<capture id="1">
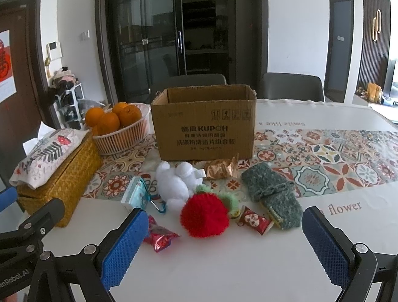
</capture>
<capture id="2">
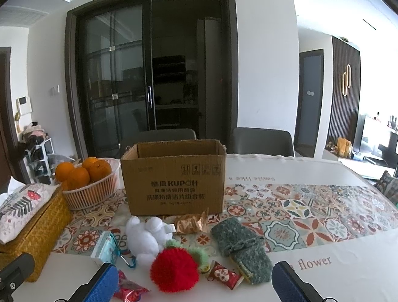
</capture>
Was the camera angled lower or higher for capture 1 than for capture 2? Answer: lower
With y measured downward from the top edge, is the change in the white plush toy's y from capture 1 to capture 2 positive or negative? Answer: positive
